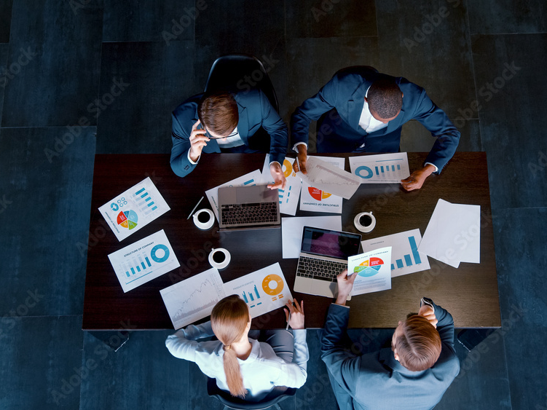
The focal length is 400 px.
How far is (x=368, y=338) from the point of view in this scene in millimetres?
2569

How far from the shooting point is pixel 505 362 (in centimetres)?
256

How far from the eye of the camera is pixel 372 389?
1706mm

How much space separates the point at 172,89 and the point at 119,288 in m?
1.68

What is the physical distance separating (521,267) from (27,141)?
3573 mm

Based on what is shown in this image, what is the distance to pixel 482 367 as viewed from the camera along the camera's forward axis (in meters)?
2.55

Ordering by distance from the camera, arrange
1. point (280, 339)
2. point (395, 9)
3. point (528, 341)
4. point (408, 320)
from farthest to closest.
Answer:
point (395, 9)
point (528, 341)
point (280, 339)
point (408, 320)

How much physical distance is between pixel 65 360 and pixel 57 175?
1252 mm

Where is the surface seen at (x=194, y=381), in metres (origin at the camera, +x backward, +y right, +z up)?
(-2.57, -0.51, -1.12)

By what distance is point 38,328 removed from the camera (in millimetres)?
2667

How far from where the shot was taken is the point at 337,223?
1943 mm

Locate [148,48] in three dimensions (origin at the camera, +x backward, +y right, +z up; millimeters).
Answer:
(-3065, -950, 1189)

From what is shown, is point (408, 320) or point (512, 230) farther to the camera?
point (512, 230)

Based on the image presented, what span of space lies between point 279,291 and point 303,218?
14.4 inches

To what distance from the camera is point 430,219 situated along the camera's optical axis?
1939 millimetres

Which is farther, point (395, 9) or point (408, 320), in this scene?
point (395, 9)

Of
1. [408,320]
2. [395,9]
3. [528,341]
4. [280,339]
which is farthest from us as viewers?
[395,9]

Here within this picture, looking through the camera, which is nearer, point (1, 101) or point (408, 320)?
point (408, 320)

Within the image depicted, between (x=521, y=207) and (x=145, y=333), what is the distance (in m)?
2.69

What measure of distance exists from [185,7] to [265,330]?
98.4 inches

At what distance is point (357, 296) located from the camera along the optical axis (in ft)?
6.05

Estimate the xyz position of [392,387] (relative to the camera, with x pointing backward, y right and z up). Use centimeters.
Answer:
(-168, 50, -76)

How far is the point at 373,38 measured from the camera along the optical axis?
10.0 feet
